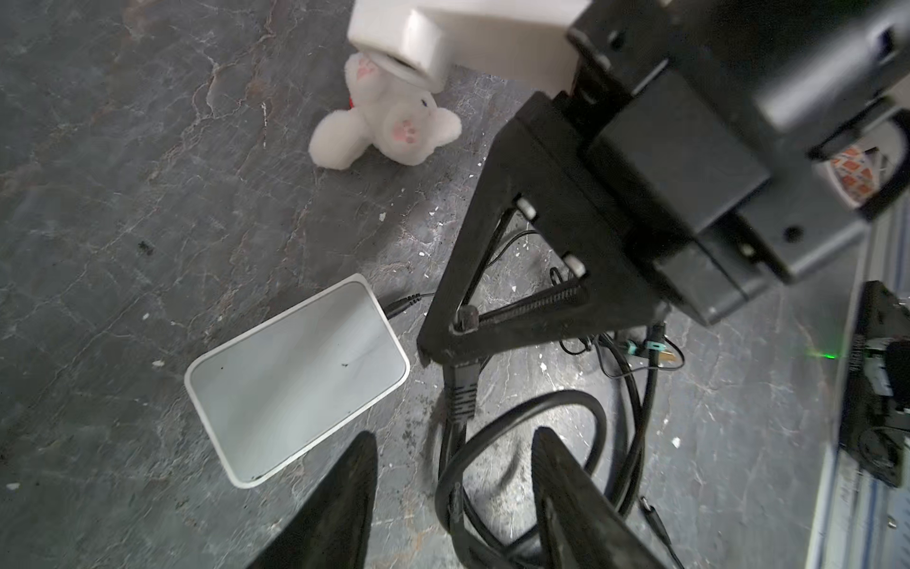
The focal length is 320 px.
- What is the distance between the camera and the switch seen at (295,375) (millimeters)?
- Roughly 177 millimeters.
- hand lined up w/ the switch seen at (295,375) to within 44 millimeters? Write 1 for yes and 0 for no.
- 0
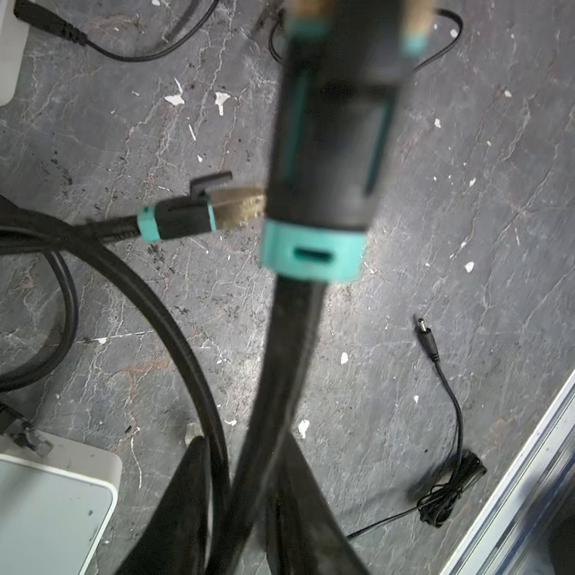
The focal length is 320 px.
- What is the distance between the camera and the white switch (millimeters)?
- Roughly 161 millimeters.
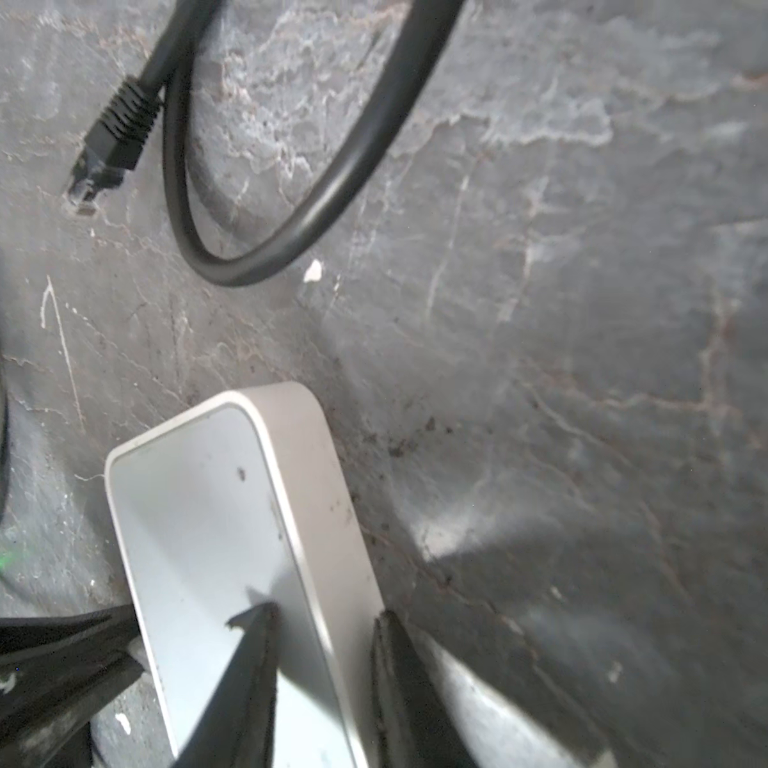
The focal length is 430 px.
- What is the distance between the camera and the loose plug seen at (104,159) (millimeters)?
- Roughly 122 millimeters.
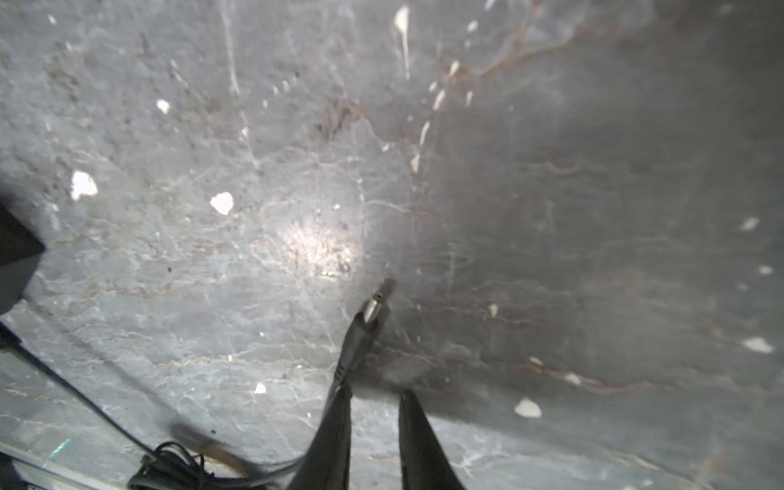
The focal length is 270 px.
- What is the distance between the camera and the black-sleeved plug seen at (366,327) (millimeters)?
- Roughly 87 millimeters.
